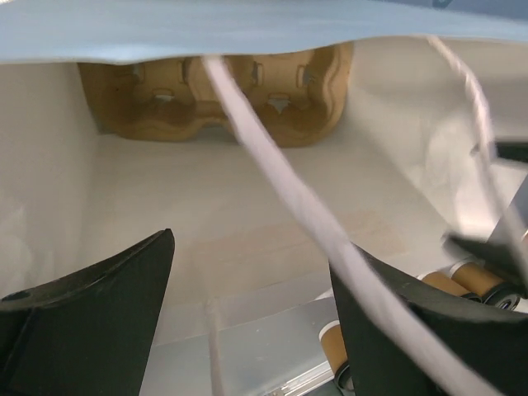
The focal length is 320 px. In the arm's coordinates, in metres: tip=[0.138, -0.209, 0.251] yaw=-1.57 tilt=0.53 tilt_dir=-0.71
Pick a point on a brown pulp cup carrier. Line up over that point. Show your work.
Brown pulp cup carrier: pixel (163, 99)
Where the gripper would land: (191, 138)
Offset right in the image ≈ -0.017 m
Offset up in the image ≈ 0.028 m
Image right, in the arm's axes = (cos(yaw), sin(yaw)) = (cos(-1.57), sin(-1.57)) = (0.001, -1.000)
Image up, in the arm's axes = (-sin(yaw), cos(yaw)) = (1.000, 0.001)
Move = offset right · image right + offset up · image up = -0.017 · (0.001, -1.000) + 0.028 · (1.000, 0.001) = (0.028, 0.017) m
New position = tip + move = (0.138, -0.209) + (0.028, 0.017) = (0.166, -0.192) m
Distance to move = √(0.028² + 0.017²) = 0.033 m
Lined up before moving (within 0.02 m)? 0.033 ≥ 0.02, so no
